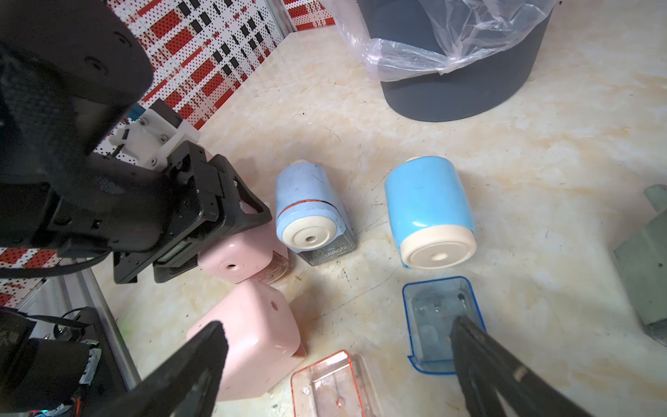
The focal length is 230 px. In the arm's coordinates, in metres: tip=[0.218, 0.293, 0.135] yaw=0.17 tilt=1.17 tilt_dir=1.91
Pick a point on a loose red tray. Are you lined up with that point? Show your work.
Loose red tray: pixel (331, 386)
Where the gripper would land, going straight down: (393, 372)
Gap right in the picture ≈ -0.053 m
Gap up in the picture ≈ -0.008 m
Picture right, in the arm's axes = (cos(yaw), sin(yaw)) = (cos(0.17), sin(0.17)) = (0.986, 0.169)
Picture up, in the arm's axes = (-sin(yaw), cos(yaw)) = (-0.169, 0.986)
Move = gap right × picture right + gap up × picture up = -0.053 × (0.986, 0.169) + (-0.008) × (-0.169, 0.986) = (-0.051, -0.017) m
Target = tip + move = (0.218, 0.293) + (-0.051, -0.017) = (0.167, 0.276) m
Length of the move = √((-0.051)² + (-0.017)²) = 0.054 m
Lined up (within 0.02 m)? 0.054 ≥ 0.02, so no
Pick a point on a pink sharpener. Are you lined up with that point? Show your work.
Pink sharpener: pixel (242, 258)
Where the gripper would land, going straight down: (393, 372)
Gap right in the picture ≈ -0.115 m
Gap up in the picture ≈ 0.077 m
Picture right, in the arm's axes = (cos(yaw), sin(yaw)) = (cos(0.17), sin(0.17)) = (0.986, 0.169)
Picture up, in the arm's axes = (-sin(yaw), cos(yaw)) = (-0.169, 0.986)
Move = gap right × picture right + gap up × picture up = -0.115 × (0.986, 0.169) + 0.077 × (-0.169, 0.986) = (-0.126, 0.056) m
Target = tip + move = (0.218, 0.293) + (-0.126, 0.056) = (0.092, 0.349) m
Length of the move = √((-0.126)² + 0.056²) = 0.138 m
Lined up (within 0.02 m)? 0.138 ≥ 0.02, so no
